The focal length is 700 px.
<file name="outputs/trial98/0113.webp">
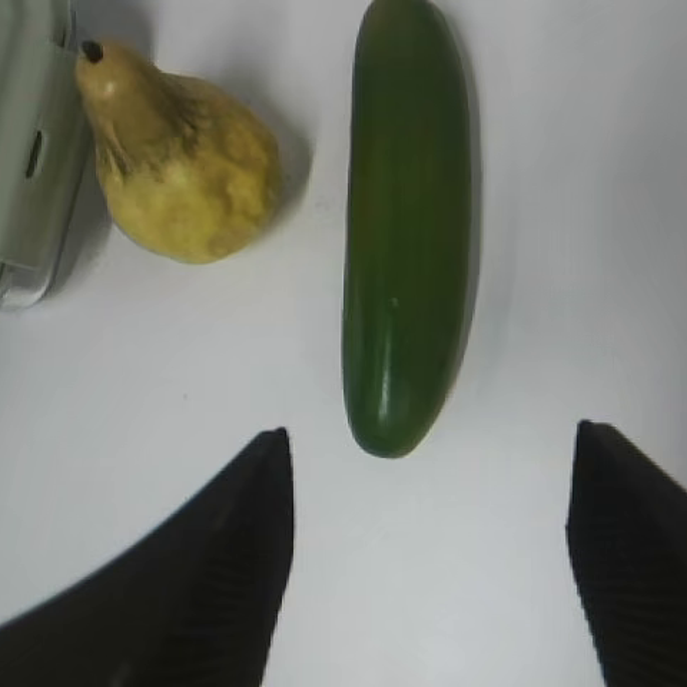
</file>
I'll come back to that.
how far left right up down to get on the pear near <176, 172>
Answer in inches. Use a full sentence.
In the plane perpendicular to the gripper's axis, the tool must move to align with the pear near <176, 172> by 3 inches to the left and 1 inch up.
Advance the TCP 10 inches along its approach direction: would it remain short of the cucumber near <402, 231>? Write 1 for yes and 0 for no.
0
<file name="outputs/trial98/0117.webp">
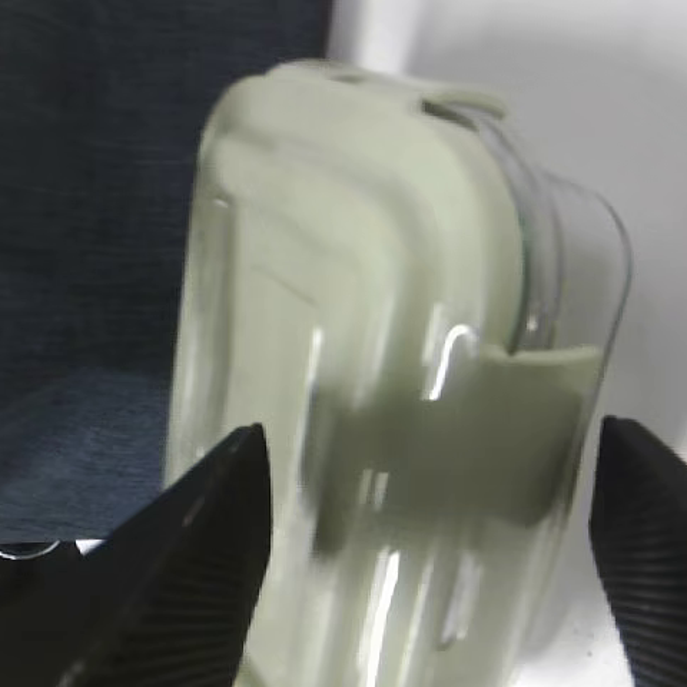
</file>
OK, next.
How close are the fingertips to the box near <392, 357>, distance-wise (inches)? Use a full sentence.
The gap between the jaw tips and the box near <392, 357> is about 1 inch.
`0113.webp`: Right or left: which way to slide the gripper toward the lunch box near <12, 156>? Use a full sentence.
To bring the tool in line with the lunch box near <12, 156>, nudge it left.
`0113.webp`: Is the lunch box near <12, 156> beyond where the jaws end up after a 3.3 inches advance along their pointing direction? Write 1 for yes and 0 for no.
1
